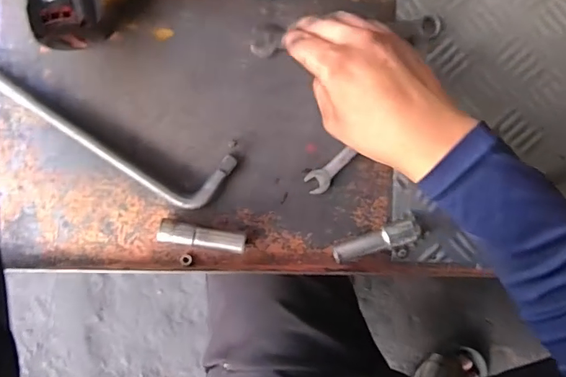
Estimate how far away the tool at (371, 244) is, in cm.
40.5
